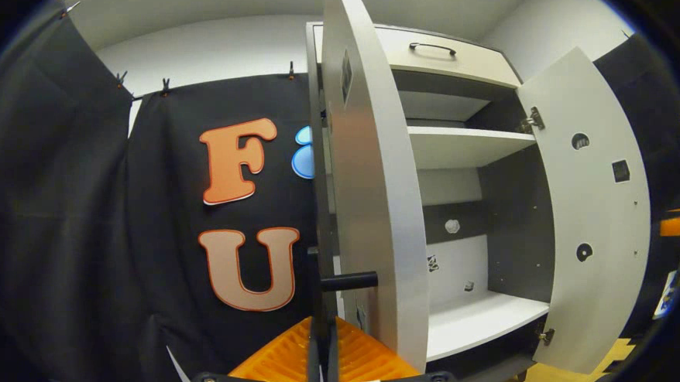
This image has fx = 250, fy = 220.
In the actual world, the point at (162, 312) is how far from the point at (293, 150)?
around 71.5 centimetres
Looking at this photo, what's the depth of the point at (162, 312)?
around 54.6 centimetres
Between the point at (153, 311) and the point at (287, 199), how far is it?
around 62.8 centimetres
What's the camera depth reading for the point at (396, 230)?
around 9.6 centimetres
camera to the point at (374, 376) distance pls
around 6.7 centimetres
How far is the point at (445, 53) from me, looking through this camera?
around 28.6 centimetres
